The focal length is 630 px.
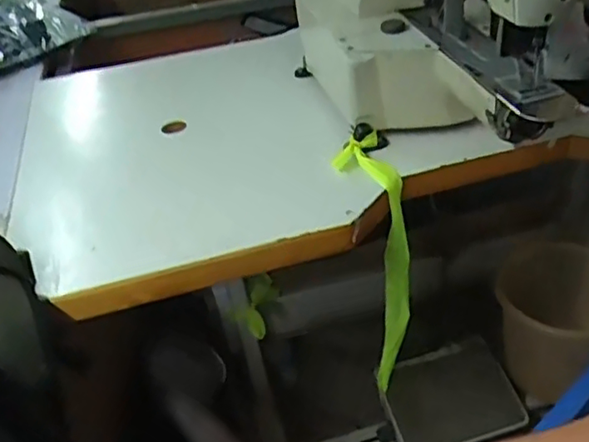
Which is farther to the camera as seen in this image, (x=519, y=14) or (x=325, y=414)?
(x=325, y=414)

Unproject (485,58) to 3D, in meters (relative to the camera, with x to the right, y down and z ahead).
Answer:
(0.211, -0.179, 0.687)

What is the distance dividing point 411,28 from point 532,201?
2.285ft

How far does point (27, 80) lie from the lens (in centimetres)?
117.8

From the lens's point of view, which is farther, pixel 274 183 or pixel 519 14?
pixel 274 183

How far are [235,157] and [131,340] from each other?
0.57 meters

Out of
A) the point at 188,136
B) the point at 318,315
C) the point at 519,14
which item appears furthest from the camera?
the point at 188,136

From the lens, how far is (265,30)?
1.52 m

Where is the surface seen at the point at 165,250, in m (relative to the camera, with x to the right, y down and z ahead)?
(-0.396, 0.093, 1.953)

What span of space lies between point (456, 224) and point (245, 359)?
0.51 m

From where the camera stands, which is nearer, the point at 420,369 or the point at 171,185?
the point at 420,369

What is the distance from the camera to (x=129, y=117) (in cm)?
162.0

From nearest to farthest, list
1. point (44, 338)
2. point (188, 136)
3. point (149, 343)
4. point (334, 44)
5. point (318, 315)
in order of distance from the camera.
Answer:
point (44, 338)
point (334, 44)
point (149, 343)
point (318, 315)
point (188, 136)

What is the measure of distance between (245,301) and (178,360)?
0.24 meters

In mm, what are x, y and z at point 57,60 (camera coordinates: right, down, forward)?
(-467, -317, 1268)

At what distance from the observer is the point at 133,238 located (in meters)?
1.91

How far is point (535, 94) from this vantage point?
0.63 metres

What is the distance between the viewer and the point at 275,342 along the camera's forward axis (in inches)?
51.73

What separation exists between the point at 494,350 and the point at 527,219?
323 millimetres

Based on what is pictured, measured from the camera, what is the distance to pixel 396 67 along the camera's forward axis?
2.469 feet

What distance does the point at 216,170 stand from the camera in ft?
5.43

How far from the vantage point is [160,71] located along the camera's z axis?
1451mm

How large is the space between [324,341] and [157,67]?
73.0 centimetres
